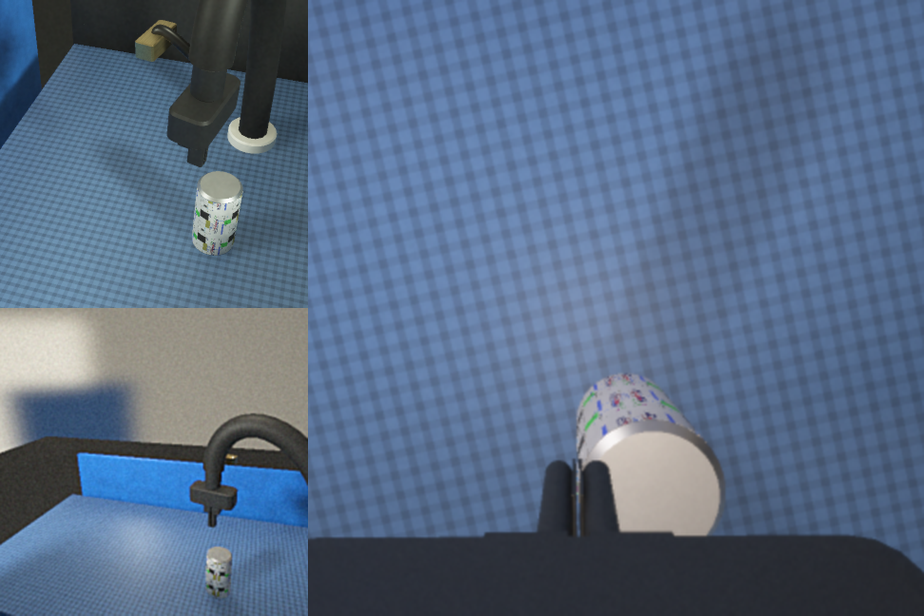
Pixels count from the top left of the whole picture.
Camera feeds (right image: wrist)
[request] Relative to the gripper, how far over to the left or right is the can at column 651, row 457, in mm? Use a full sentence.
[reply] The side-to-side move that centers the gripper on the can at column 651, row 457 is 32mm to the right.
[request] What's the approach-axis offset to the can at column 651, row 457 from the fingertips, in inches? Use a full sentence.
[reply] Counting only the direction the gripper points, the can at column 651, row 457 is ahead of the jaw tips by 2.3in.
